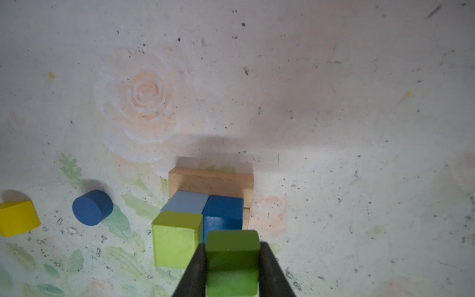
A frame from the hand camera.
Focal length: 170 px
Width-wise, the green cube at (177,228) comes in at 31 mm.
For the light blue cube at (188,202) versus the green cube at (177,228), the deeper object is the light blue cube.
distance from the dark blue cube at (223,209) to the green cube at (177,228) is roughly 36 mm
